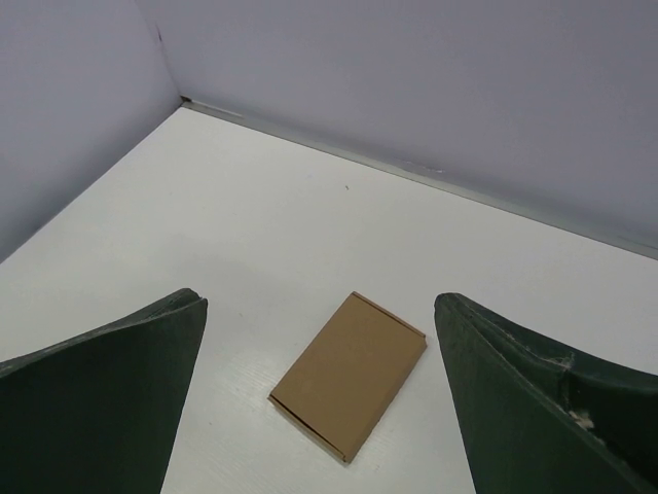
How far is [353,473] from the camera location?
0.52m

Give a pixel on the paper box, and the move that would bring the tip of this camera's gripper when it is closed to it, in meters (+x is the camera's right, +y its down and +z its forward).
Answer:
[351, 373], offset (0.037, 0.162, 0.414)

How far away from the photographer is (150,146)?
3.117 ft

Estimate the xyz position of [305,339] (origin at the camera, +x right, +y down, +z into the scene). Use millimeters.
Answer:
(-32, 148, 631)

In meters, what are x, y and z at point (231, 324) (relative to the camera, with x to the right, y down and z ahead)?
(-0.154, 0.132, 0.658)

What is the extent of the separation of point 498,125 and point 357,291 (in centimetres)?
36.5

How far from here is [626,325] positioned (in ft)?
1.95

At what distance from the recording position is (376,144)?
0.84 m

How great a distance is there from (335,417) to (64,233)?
0.67 metres

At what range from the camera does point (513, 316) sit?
2.036 ft

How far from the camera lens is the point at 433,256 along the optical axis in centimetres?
69.6

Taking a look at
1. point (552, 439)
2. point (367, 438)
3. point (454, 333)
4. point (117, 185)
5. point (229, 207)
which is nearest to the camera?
point (552, 439)

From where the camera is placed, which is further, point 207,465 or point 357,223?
point 357,223

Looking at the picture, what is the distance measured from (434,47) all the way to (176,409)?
0.65m

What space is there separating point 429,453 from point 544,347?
20.11 inches

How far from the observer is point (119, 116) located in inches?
37.22

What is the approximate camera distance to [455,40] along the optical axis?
599 millimetres

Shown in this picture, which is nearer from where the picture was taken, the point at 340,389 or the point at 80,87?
the point at 340,389
